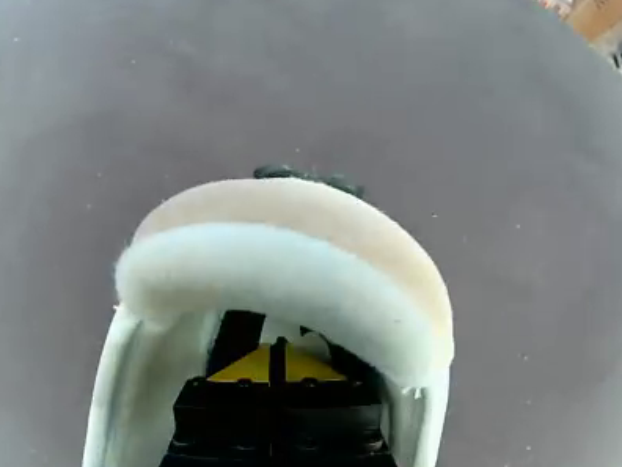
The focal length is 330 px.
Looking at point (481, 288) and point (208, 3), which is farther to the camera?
point (208, 3)

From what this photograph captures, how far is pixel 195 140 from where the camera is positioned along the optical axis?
0.16 m

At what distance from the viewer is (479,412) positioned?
14.2 centimetres

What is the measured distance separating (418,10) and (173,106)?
17.5 cm

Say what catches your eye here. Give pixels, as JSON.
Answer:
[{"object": "fluffy collar", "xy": [283, 280]}]

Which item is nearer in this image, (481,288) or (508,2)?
(481,288)

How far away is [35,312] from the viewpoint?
5.30 inches

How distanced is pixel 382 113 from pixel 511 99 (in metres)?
0.10

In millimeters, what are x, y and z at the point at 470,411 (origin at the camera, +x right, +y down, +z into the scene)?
(85, 93, 142)

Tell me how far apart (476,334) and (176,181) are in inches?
6.65

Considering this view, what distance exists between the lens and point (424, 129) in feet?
0.54

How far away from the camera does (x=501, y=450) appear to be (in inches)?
5.44

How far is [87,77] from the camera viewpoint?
160mm

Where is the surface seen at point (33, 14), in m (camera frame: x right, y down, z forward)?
(-0.246, -0.198, 0.170)

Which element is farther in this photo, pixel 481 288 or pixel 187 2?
pixel 187 2

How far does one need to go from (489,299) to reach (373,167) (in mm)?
91

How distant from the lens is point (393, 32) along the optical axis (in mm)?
177

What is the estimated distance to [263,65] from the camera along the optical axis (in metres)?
0.17
